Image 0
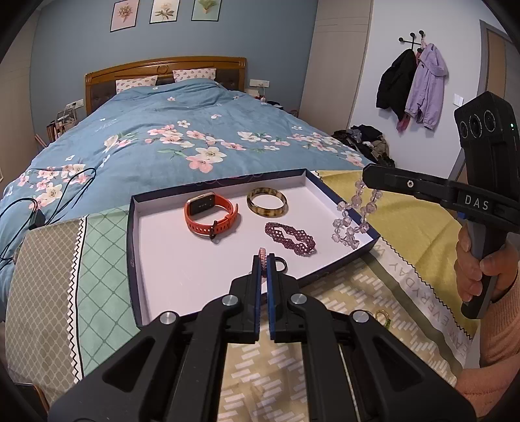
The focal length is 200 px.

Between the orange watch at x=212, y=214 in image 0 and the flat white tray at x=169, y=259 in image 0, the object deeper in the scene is the orange watch.
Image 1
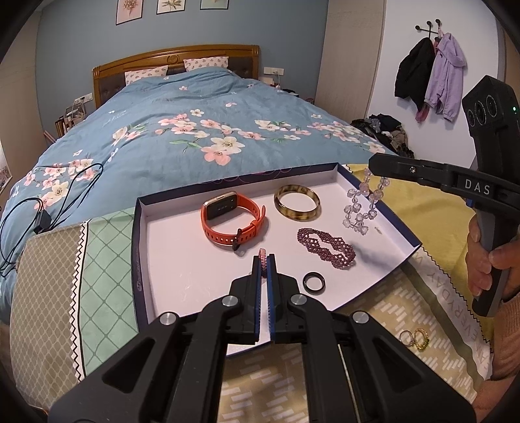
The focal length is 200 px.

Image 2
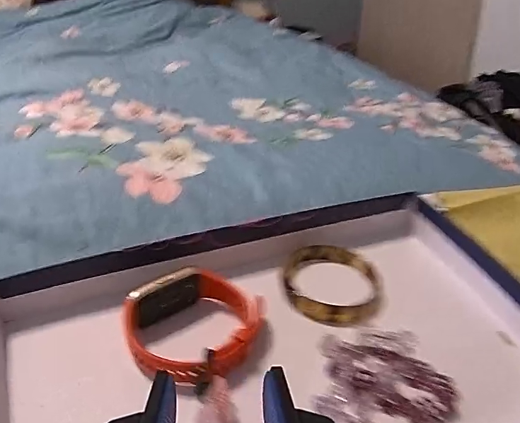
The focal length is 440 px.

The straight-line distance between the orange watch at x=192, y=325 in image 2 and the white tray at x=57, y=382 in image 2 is three inches.
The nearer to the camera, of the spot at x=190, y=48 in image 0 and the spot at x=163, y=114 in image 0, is the spot at x=163, y=114 in image 0.
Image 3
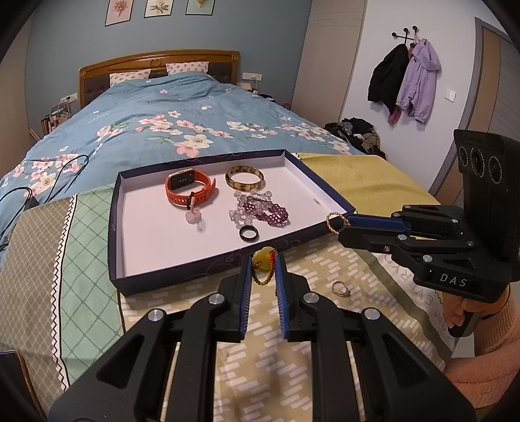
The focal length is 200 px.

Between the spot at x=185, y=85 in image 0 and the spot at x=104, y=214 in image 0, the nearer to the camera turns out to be the spot at x=104, y=214 in image 0.
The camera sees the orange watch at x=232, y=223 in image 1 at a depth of nine inches.
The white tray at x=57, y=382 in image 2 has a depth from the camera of seven inches.
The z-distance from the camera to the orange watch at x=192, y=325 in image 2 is nine inches.
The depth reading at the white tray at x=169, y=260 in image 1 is seven inches.
